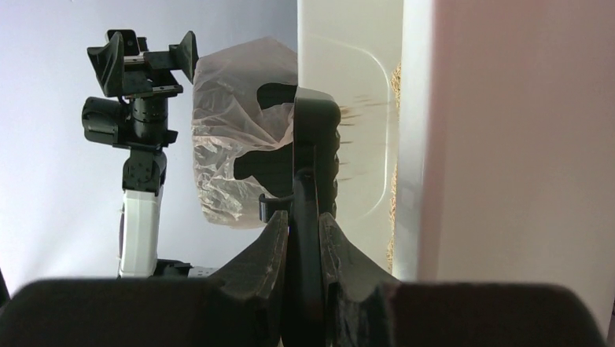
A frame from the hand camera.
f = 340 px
Between the surface at (214, 188) and the handle at (305, 232), the one closer to the camera is the handle at (305, 232).
Seen from the camera, the surface at (442, 214) lies at a depth of 12.2 centimeters.
Seen from the camera, the surface at (262, 72) lies at a depth of 43.6 centimeters.
Going straight from the handle at (305, 232) to the surface at (214, 188) covers 30.8 centimeters.
The surface at (337, 78) sits 39.7 centimeters from the camera.
The estimated distance from the surface at (442, 214) to the surface at (604, 160) is 9.8 centimeters.
The picture puts the surface at (526, 42) at a depth of 12.4 centimeters.
Depth-wise, of the surface at (604, 160) and the surface at (109, 53), the nearer is the surface at (604, 160).
